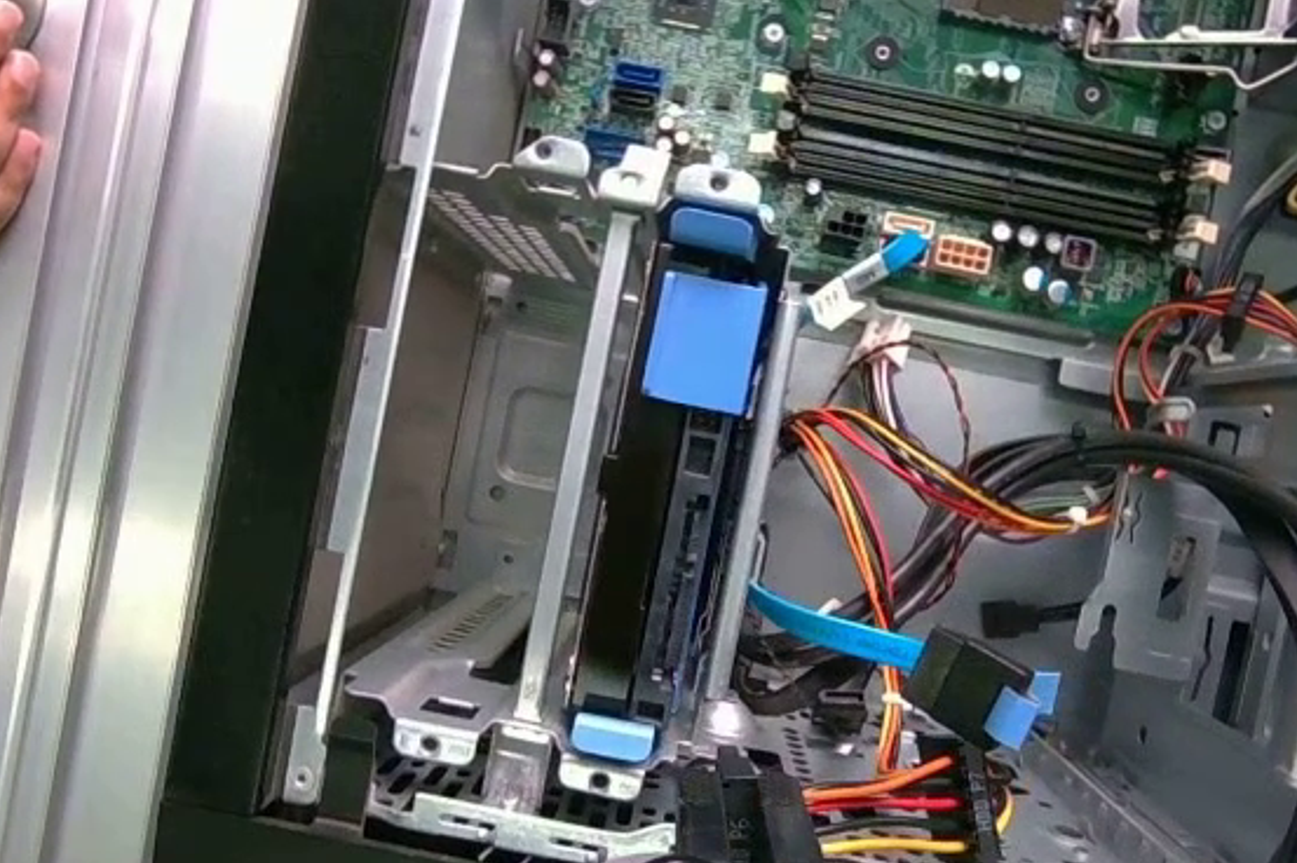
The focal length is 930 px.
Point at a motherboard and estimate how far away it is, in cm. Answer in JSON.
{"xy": [857, 43], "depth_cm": 32.6}
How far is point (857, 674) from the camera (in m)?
0.278
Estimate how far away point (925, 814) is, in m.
0.174
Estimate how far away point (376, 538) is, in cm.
25.8
